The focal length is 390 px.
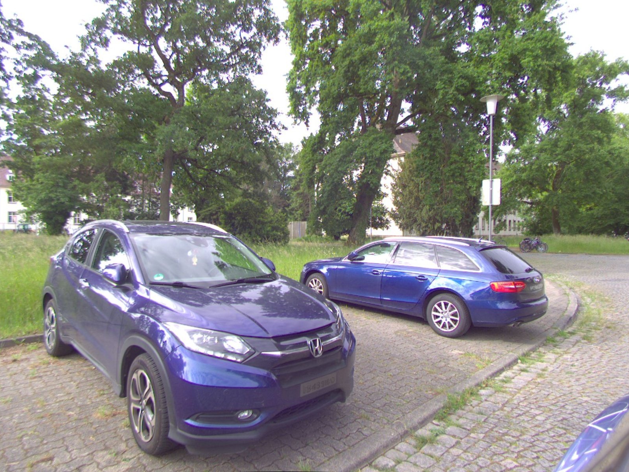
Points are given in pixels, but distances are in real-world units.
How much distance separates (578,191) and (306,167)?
118ft

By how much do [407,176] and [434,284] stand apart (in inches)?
1552

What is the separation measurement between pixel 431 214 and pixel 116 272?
4022 centimetres

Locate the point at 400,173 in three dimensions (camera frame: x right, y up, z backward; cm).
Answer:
(987, 705, -4622)

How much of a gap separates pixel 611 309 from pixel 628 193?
62059mm

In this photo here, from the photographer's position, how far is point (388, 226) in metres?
49.1

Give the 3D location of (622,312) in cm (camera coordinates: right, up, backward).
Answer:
(607, -144, -819)

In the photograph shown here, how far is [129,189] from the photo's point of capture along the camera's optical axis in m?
41.0

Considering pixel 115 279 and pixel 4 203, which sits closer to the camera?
pixel 115 279

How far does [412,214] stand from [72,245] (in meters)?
40.5

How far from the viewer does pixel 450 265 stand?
6104mm

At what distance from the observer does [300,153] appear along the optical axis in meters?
32.0

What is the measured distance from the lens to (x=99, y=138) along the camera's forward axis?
1934 centimetres

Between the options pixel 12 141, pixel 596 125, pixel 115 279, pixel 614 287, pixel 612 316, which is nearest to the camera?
pixel 115 279

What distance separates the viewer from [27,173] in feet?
136

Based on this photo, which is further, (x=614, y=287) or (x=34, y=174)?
(x=34, y=174)

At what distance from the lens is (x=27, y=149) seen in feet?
133

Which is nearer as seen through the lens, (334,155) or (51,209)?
(334,155)

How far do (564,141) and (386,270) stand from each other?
48.5 m

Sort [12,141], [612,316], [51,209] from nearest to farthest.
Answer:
[612,316]
[51,209]
[12,141]

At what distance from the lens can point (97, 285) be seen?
3.35 meters

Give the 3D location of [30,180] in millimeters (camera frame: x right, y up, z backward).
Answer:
(-32709, 6091, -42665)

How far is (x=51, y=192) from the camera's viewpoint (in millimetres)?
38097
